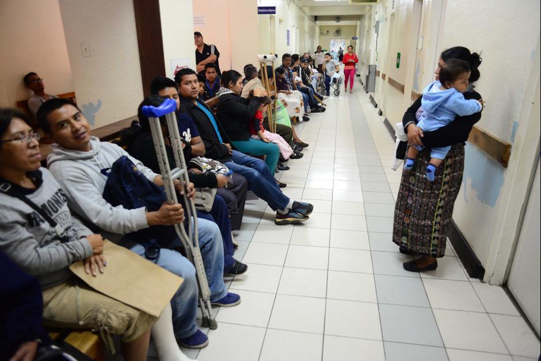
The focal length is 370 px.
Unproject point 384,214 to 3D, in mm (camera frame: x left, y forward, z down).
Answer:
(-1111, 3621, 332)

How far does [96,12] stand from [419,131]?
2716mm

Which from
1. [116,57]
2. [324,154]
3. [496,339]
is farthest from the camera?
[324,154]

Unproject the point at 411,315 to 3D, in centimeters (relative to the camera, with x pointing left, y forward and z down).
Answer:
(-86, 225, 82)

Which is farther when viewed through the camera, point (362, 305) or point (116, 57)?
point (116, 57)

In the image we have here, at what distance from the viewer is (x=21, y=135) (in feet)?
4.76

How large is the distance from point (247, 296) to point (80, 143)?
1388mm

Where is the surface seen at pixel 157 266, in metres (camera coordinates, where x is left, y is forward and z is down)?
(0.53, 1.75, 0.41)

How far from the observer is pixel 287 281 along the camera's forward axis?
2.61 meters

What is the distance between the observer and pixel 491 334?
2.09m

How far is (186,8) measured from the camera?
3.95 meters

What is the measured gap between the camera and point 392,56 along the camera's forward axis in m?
7.64

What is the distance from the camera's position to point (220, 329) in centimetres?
218

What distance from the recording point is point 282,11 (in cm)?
1056

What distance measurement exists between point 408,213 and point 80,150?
2099 mm

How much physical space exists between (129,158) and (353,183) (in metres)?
3.01

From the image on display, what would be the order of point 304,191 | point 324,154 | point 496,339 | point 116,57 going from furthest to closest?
point 324,154
point 304,191
point 116,57
point 496,339

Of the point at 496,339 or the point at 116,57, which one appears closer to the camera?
the point at 496,339

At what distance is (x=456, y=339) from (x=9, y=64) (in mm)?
5698

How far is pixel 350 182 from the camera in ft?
14.8

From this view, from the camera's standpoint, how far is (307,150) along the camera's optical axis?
5.91m

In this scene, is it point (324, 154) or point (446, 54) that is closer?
point (446, 54)

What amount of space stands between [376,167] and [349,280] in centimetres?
271
